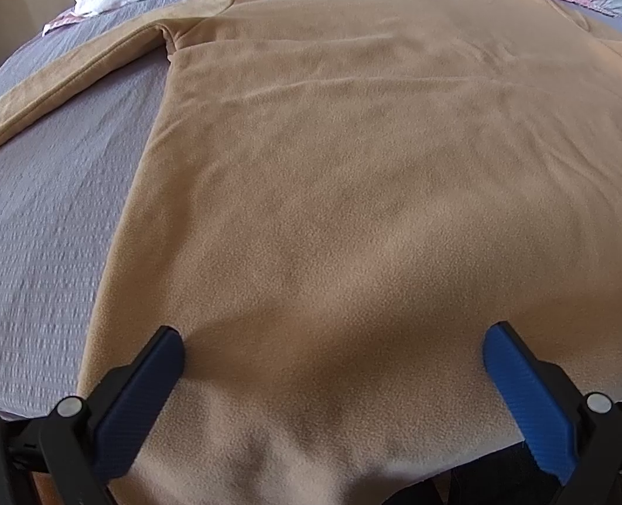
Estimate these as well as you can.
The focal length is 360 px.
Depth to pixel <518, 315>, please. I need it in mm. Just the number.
113
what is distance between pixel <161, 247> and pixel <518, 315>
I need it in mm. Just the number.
138
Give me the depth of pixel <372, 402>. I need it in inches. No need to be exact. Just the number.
4
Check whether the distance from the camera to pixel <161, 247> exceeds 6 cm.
yep
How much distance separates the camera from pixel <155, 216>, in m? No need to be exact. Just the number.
0.14
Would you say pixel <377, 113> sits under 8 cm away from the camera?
nope
